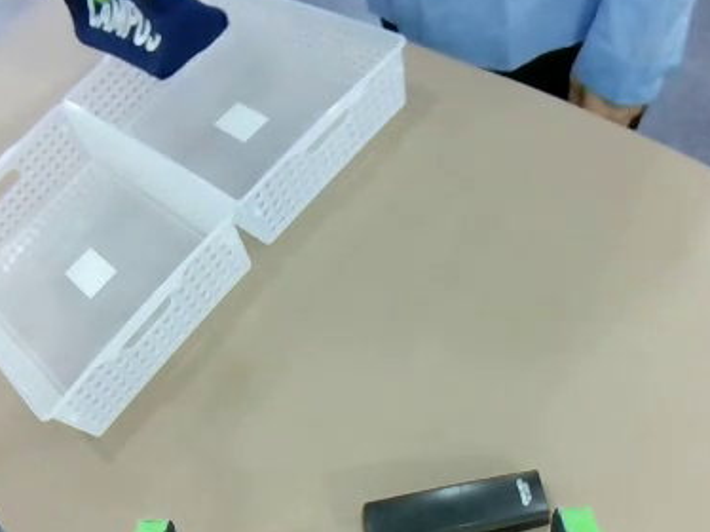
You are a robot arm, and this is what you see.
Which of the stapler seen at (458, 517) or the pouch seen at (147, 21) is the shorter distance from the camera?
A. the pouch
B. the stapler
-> B. the stapler
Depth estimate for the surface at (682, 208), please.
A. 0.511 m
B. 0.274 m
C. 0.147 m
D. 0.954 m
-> A. 0.511 m
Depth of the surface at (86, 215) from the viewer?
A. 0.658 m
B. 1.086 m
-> A. 0.658 m
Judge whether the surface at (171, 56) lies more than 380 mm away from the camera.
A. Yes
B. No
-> A. Yes
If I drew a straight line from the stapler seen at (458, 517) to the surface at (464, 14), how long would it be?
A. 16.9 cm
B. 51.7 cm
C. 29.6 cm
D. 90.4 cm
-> B. 51.7 cm
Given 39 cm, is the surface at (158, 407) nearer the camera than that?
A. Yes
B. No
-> B. No
